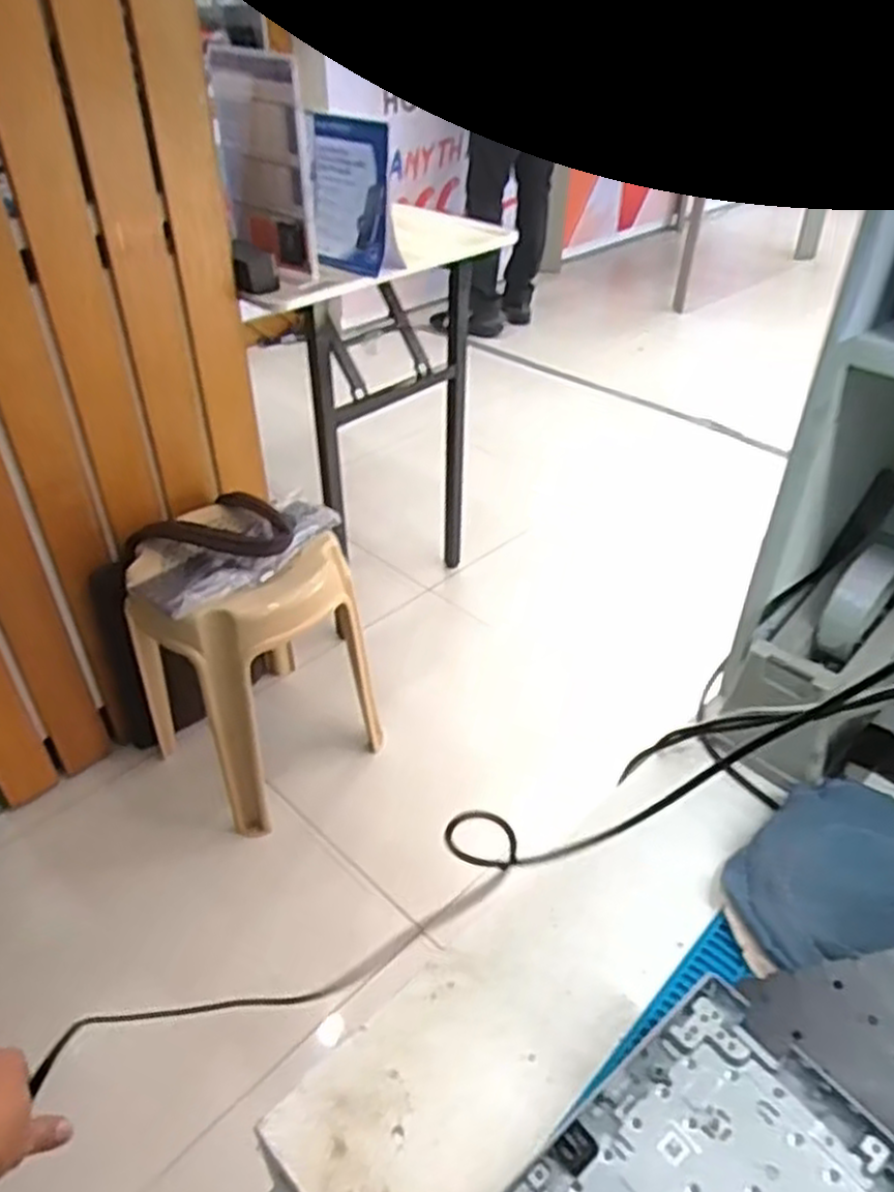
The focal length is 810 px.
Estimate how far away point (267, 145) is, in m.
1.211
